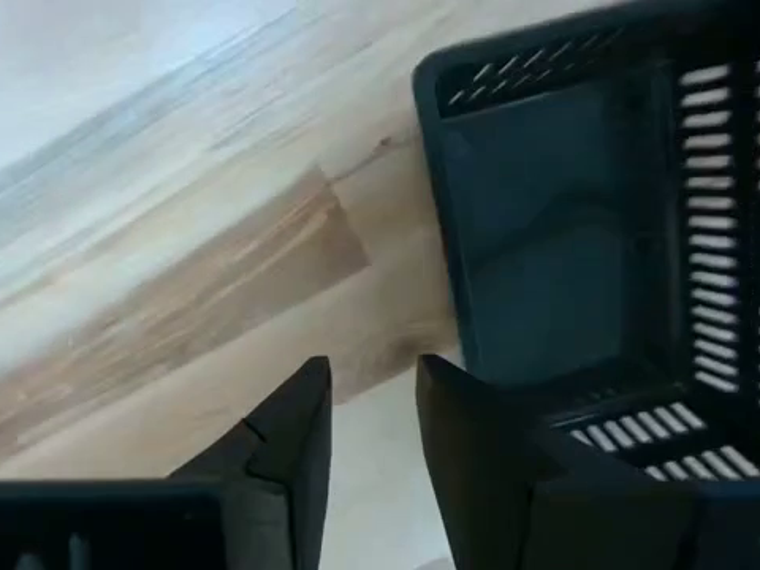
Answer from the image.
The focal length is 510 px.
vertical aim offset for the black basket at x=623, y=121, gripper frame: 5.0 cm up
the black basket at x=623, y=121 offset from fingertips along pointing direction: 9.3 cm
